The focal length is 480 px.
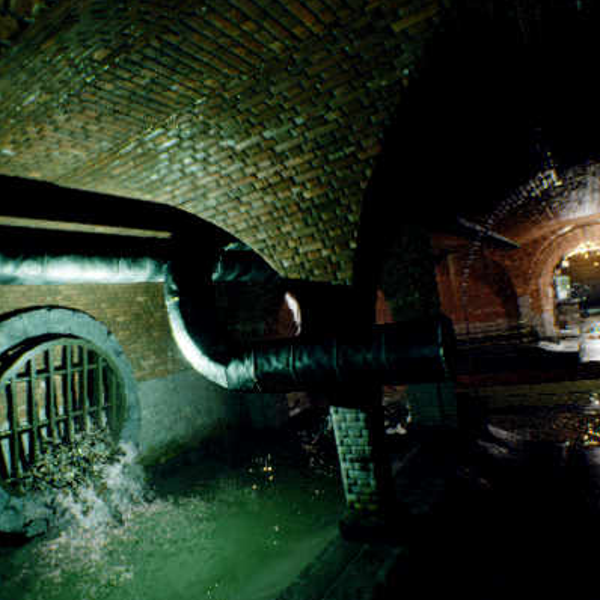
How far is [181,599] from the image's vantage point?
5.24 metres

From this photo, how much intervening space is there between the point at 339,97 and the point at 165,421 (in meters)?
7.26

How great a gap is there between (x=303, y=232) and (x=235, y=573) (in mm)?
4070

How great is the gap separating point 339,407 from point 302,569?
1744mm

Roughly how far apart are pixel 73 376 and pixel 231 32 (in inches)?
246

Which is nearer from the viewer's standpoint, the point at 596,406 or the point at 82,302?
the point at 82,302

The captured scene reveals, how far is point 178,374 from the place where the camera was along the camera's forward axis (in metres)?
9.79

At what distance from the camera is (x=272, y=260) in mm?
5421

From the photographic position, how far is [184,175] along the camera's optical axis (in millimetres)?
4801

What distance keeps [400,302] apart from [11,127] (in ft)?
25.5

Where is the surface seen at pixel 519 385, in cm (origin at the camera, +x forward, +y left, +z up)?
(2083, -863, -358)

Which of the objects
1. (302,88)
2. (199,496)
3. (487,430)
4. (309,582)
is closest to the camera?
(302,88)

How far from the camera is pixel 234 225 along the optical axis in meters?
5.27

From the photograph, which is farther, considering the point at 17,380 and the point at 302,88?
the point at 17,380

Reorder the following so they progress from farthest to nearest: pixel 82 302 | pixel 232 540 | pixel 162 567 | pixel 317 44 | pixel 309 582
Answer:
pixel 82 302 > pixel 232 540 > pixel 162 567 > pixel 309 582 > pixel 317 44

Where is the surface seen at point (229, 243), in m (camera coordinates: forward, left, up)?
(6.92, 1.05, 0.78)

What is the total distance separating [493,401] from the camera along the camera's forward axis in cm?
2151

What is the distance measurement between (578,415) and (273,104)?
803 inches

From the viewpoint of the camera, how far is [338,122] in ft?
13.7

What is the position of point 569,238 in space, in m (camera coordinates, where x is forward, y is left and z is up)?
(22.17, -10.79, 2.33)

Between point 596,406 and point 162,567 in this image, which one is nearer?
point 162,567

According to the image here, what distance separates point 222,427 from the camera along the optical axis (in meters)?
10.8

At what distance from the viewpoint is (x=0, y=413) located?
6.35 meters
